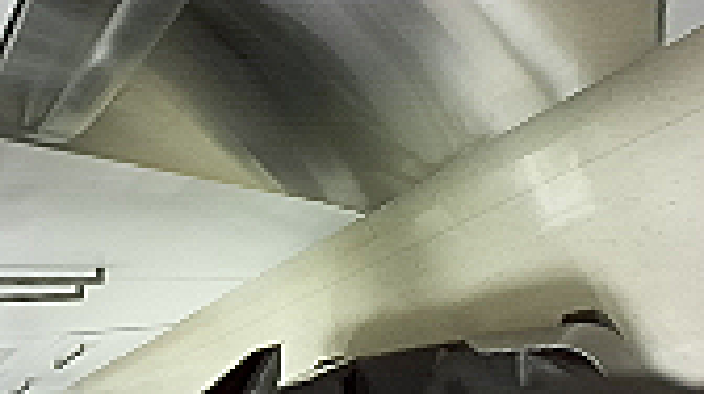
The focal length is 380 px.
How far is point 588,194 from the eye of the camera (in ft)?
2.415

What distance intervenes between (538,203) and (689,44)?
0.377 metres

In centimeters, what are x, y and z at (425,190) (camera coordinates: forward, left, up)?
(95.5, -18.7, 1.4)

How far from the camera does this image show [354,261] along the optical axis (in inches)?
41.51

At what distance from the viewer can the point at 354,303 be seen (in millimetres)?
1025

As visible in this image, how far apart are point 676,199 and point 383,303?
2.085ft

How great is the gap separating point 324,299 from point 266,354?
3.130ft

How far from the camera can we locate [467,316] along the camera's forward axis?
83.3 centimetres

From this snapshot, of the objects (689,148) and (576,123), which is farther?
(576,123)

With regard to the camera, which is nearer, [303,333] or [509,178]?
[509,178]

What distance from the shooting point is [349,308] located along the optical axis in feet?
3.379

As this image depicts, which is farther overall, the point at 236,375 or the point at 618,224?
the point at 618,224

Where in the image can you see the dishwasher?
(316, 94)

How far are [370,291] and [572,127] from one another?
603 mm

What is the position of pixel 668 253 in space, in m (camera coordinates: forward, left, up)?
(0.649, -0.546, -0.099)

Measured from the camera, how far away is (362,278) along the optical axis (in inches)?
40.28

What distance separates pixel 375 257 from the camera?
39.79 inches

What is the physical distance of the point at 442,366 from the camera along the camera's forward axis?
0.585m
